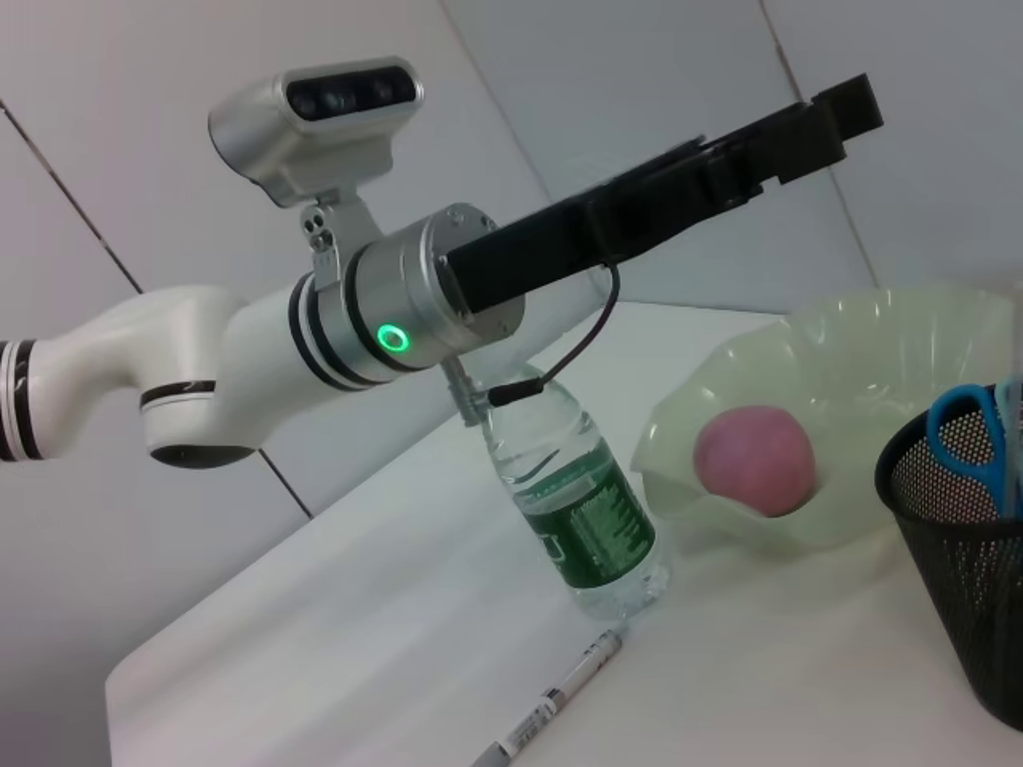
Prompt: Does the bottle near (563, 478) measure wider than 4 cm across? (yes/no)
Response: Yes

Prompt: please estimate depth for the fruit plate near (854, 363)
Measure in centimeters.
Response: 59.7 cm, roughly.

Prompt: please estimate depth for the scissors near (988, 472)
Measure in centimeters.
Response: I'd estimate 36.0 cm.

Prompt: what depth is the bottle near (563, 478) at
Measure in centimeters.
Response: Estimated at 50.0 cm.

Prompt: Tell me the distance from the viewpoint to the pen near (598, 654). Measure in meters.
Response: Estimated at 0.510 m.

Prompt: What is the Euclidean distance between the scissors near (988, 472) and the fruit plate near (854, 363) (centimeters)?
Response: ~24.3 cm

